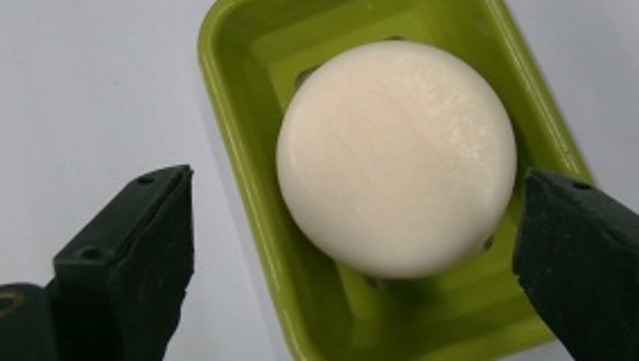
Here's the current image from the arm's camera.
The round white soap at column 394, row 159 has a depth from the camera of 13 cm.
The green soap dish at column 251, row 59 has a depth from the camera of 17 cm.
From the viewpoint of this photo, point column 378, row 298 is 16 cm away.
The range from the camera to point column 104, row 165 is 19 cm.
